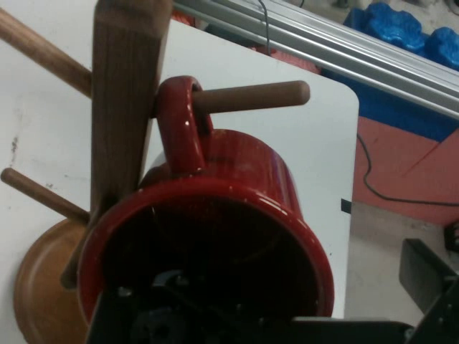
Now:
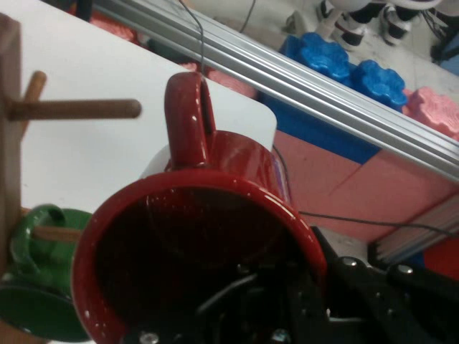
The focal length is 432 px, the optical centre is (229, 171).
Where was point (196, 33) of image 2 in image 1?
[259, 14]
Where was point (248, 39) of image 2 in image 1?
[311, 14]
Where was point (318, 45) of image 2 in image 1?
[387, 16]
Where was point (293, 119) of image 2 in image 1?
[365, 97]
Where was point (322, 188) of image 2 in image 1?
[394, 170]
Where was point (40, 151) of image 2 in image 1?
hidden
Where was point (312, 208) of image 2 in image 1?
[383, 191]
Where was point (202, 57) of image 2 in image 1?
[267, 39]
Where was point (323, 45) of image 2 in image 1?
[393, 15]
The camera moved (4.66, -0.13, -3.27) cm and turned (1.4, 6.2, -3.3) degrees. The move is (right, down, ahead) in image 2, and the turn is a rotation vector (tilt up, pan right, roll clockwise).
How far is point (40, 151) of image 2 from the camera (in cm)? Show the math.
Match in image 1: hidden, so can't triangulate
Depth ~ 50.8 cm
